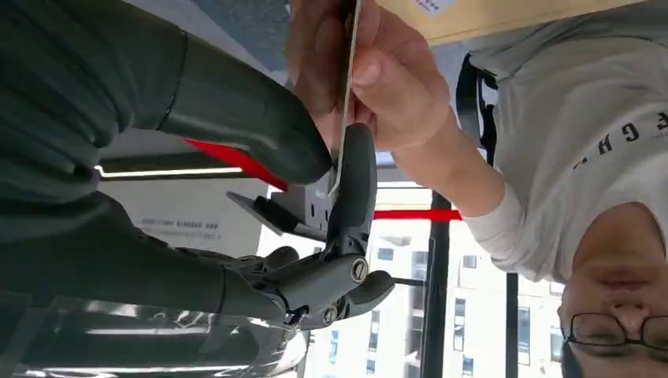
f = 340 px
The camera sees pixel <274, 39> at a depth of 5.8 ft.
Comparing pixel <542, 319> with pixel <398, 198>, the object at greater depth is pixel <398, 198>.
Pixel <205, 163> lies at roughly 11.2 ft from the camera.
Pixel <443, 316> lies at roughly 9.7 ft from the camera.
The z-distance from the camera to pixel <267, 16> is 5.3 ft.
The image puts pixel <406, 327> at a depth of 10.1 ft.
